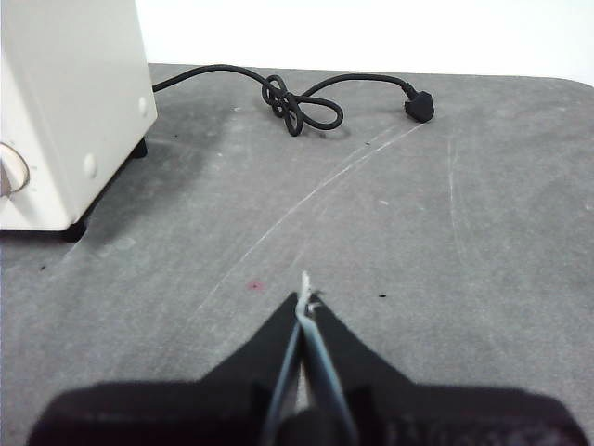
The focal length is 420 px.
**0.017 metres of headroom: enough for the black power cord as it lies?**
no

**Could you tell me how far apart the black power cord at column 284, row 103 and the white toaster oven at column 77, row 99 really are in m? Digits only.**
0.259

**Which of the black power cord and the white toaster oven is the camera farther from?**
black power cord

